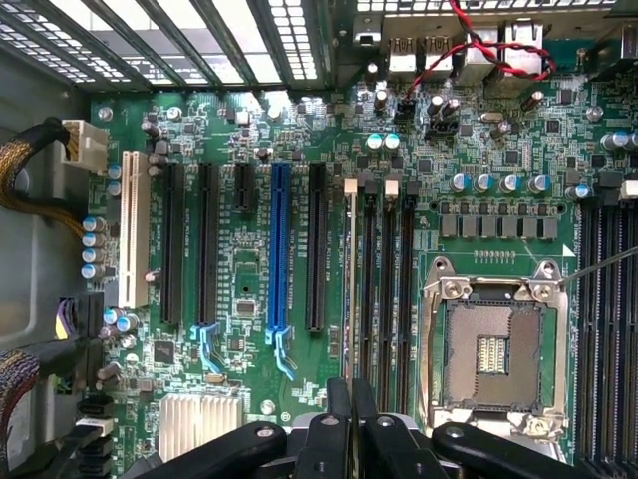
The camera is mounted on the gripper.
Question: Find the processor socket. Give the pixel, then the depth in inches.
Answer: (493, 349), 8.2 inches

